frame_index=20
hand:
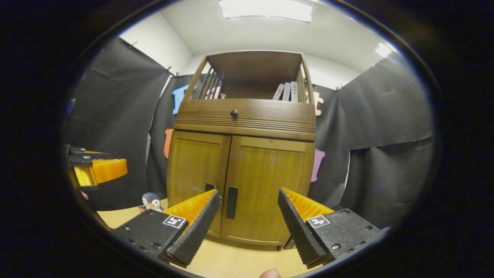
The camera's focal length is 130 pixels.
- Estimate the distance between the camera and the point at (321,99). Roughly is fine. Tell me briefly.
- 105cm or so.
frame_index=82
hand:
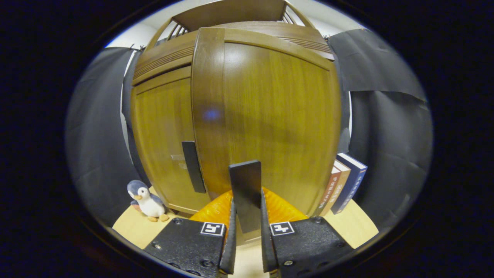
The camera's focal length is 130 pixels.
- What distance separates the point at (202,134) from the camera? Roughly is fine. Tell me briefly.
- Roughly 13cm.
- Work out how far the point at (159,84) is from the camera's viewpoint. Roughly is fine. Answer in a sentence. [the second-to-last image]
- Its depth is about 71cm.
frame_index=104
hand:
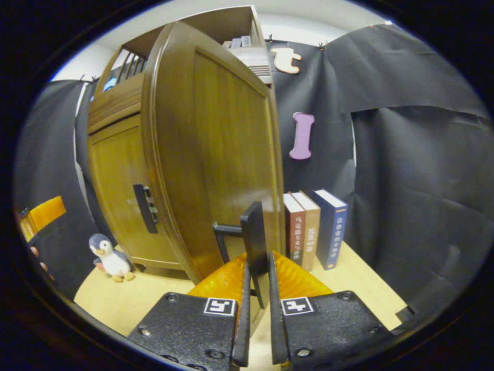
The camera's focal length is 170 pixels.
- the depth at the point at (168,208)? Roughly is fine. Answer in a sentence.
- I'd estimate 11cm.
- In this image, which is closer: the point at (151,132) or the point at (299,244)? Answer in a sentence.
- That's the point at (151,132).
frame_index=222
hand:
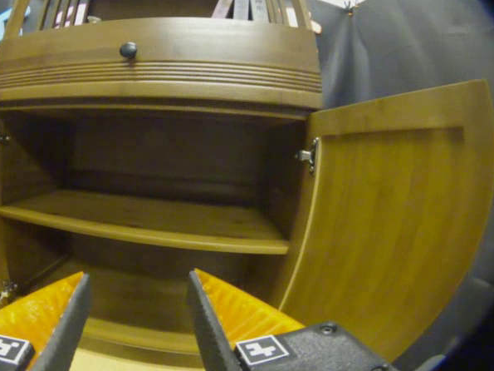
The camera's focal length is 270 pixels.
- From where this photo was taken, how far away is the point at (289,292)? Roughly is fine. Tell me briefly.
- 40cm, roughly.
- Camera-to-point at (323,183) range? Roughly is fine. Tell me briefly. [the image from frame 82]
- 26cm or so.
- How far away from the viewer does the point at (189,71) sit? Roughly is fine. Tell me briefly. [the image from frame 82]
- 21cm or so.
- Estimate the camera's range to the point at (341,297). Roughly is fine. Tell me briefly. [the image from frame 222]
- Close to 28cm.
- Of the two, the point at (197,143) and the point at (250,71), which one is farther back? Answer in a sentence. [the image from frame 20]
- The point at (250,71) is the farther one.
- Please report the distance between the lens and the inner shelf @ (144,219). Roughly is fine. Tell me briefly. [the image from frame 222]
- Somewhere near 47cm.
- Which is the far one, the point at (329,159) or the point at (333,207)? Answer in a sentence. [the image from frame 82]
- I think the point at (333,207).
